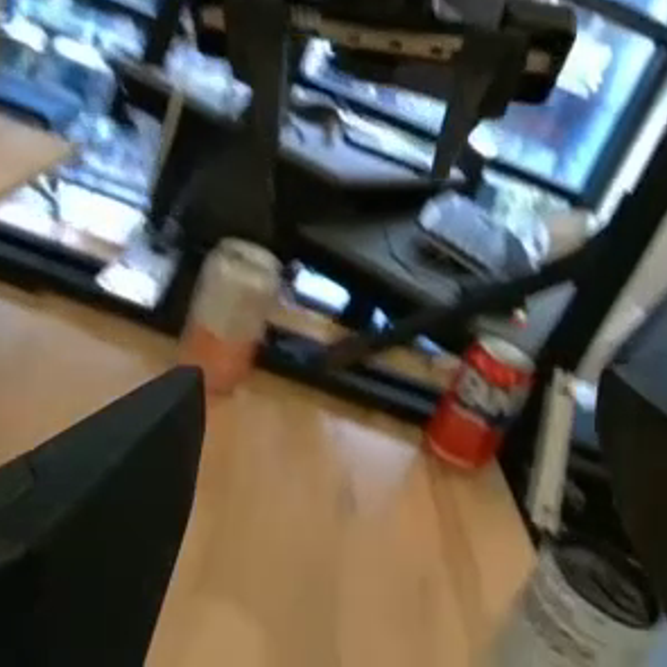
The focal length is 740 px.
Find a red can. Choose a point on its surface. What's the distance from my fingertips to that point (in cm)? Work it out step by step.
Where the fingertips would meet: at (397, 396), depth ≈ 11.0 cm
Red can: at (482, 403), depth ≈ 65.3 cm
Forward = object depth - fingertip depth = 65.3 - 11.0 = 54.3 cm
Right of the fingertips ≈ 12.6 cm
Down from the fingertips ≈ 10.2 cm
Total distance = √(forward² + right² + down²) = √(54.3² + 12.6² + 10.2²) = 56.7 cm
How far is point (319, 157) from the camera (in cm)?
106.1
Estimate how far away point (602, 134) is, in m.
3.450
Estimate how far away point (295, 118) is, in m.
1.211
